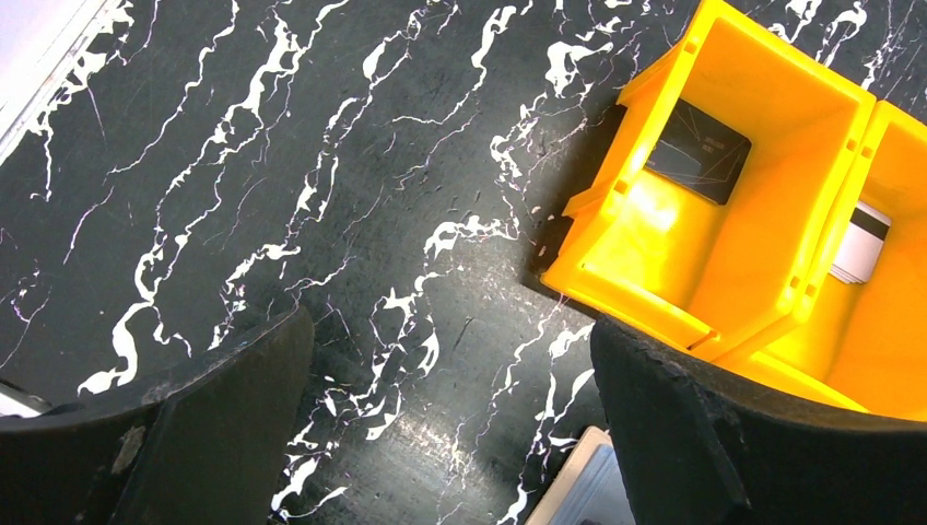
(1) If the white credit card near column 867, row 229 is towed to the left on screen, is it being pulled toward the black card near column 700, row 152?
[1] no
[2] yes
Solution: [2] yes
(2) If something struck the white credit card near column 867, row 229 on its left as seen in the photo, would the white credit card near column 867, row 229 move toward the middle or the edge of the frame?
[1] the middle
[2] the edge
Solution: [2] the edge
